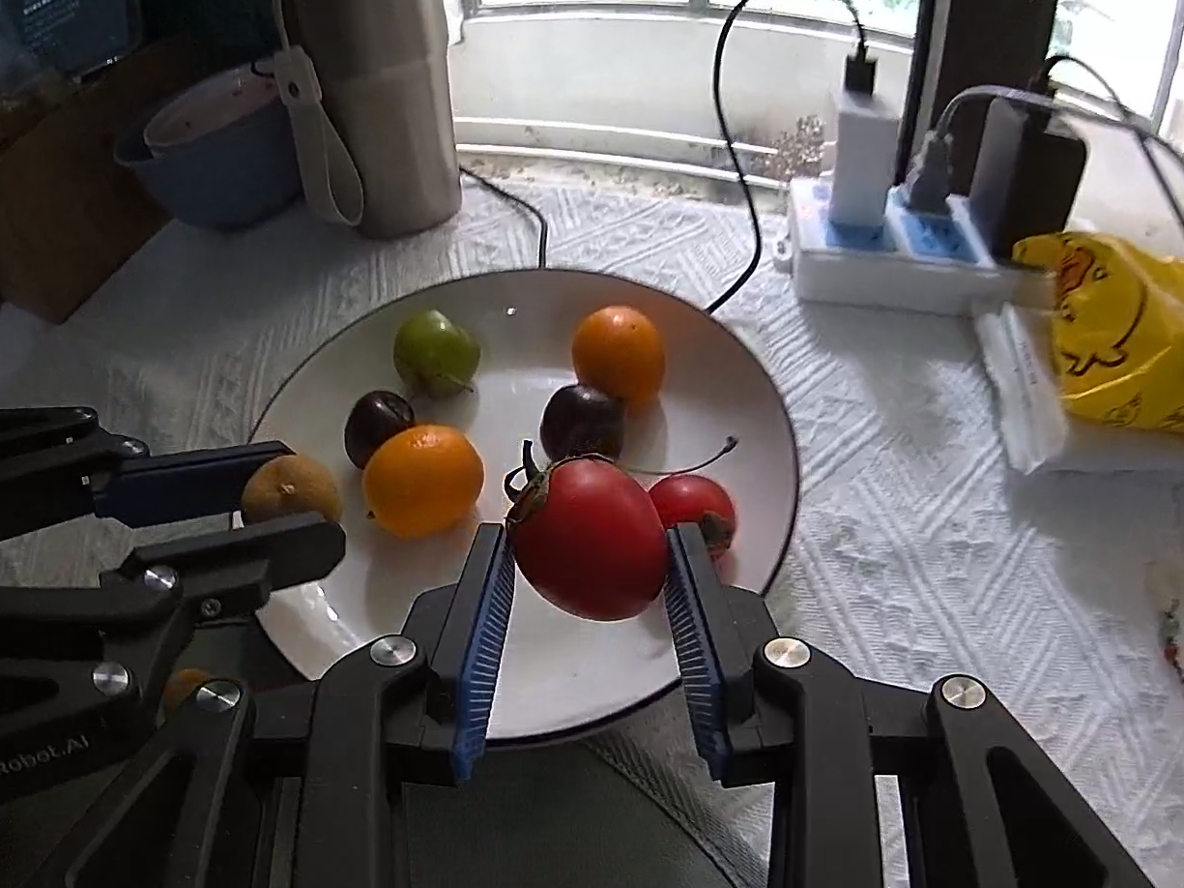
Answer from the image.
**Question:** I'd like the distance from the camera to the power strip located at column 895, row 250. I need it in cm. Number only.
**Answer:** 23.2

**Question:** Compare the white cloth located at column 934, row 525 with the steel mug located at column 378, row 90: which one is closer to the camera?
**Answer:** white cloth

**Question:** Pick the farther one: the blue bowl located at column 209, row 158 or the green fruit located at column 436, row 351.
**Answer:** blue bowl

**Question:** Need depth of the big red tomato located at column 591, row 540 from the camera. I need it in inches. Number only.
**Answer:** 4.2

